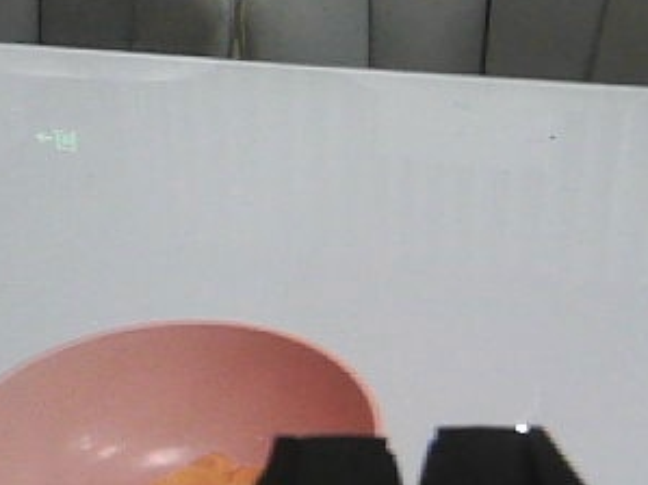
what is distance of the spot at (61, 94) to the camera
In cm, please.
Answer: 82.8
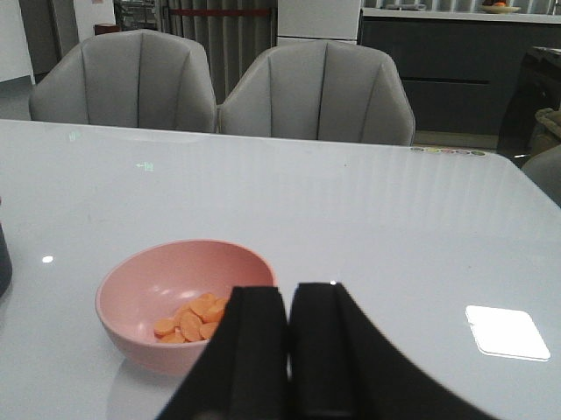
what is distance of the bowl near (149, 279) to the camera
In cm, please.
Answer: 38.4
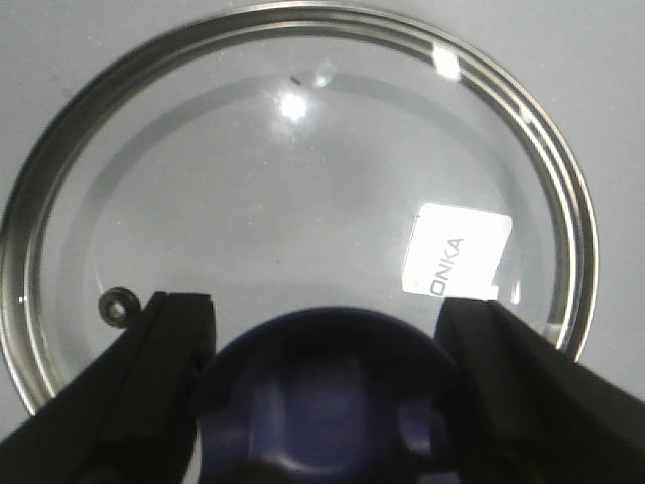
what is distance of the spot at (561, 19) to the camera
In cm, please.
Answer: 15.4
